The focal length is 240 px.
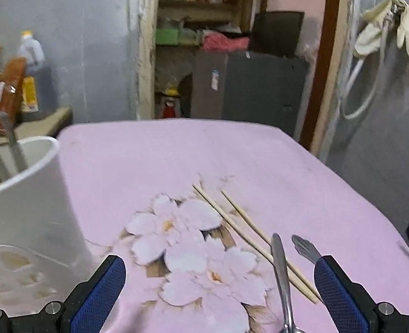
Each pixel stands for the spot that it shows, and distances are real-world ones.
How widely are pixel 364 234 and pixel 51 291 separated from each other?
1.002 feet

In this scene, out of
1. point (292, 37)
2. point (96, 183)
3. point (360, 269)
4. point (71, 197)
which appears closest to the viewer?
point (360, 269)

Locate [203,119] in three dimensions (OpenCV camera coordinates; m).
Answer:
(-0.004, -0.275, 1.357)

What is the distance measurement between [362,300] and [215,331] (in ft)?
0.365

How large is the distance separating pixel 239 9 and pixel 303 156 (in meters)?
1.795

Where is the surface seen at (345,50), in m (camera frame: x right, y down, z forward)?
(0.526, -0.465, 0.706)

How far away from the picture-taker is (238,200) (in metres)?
0.273

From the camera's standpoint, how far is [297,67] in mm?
1120

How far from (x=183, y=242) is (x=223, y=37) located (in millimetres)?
1718

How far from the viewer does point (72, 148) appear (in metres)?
0.355

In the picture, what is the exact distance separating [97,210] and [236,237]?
15.4cm

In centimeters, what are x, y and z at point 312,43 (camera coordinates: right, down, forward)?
(54.9, -66.2, 102.7)

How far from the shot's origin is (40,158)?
0.109 metres

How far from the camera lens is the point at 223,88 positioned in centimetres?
106.6

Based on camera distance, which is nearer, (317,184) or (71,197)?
(71,197)

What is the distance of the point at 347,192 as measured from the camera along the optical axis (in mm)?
298

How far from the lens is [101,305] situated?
0.077m

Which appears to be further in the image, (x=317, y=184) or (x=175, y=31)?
(x=175, y=31)

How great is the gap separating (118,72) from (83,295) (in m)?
0.653

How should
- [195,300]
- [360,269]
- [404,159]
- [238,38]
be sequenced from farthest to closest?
[238,38], [404,159], [360,269], [195,300]

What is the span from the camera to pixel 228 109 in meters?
1.122

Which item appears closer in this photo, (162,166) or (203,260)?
(203,260)

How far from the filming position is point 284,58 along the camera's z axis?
108.4 centimetres
